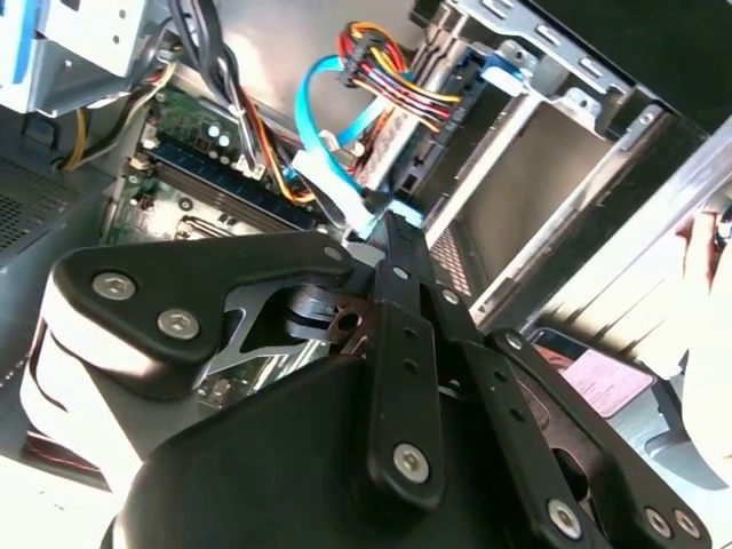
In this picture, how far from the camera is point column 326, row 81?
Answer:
337 mm
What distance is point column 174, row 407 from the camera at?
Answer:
71 mm
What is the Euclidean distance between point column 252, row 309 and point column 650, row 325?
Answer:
472 mm
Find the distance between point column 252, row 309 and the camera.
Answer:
98 mm
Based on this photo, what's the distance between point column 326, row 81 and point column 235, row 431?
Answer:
319 mm
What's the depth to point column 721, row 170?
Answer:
367 mm
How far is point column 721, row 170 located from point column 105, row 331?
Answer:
456 mm
